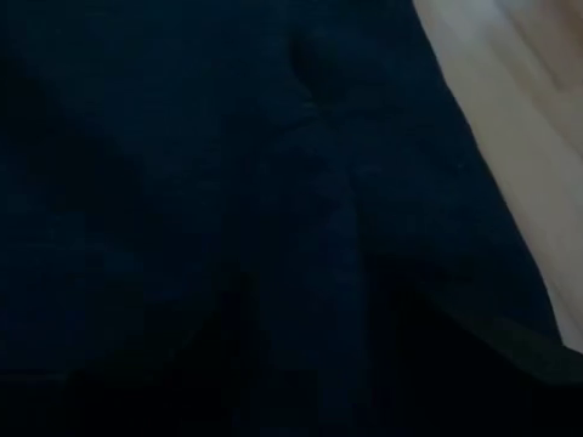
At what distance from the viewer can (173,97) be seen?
0.127 meters

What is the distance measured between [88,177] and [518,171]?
0.425 ft

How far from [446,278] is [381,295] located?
18 millimetres

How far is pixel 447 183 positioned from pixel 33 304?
0.121 m

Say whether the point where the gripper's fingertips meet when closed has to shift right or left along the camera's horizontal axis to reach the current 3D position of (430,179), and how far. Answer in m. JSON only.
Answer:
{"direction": "right", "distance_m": 0.034}

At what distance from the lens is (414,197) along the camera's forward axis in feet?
0.373

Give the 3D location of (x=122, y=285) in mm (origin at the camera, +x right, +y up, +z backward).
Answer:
(-47, -19, -106)

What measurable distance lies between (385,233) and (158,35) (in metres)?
0.101

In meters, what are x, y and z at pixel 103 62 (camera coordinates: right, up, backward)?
(-0.062, 0.052, -0.128)

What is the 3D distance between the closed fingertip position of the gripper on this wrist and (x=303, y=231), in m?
0.016

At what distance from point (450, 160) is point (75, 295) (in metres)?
0.115

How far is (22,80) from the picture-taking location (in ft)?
0.406

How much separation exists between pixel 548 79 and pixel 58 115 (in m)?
0.158

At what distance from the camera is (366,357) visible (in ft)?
0.328

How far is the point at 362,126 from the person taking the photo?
12.5 cm

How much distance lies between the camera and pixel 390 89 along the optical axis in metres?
0.130

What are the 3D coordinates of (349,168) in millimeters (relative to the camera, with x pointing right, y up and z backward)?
(17, 15, -118)

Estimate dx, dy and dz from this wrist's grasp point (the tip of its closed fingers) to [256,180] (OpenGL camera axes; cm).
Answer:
(-1.8, 3.0, -0.8)

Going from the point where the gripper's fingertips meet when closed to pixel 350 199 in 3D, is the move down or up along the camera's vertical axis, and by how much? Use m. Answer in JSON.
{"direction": "up", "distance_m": 0.024}

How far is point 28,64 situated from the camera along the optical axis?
0.411 ft

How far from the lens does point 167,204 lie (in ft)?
0.374

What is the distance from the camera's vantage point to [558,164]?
121 millimetres
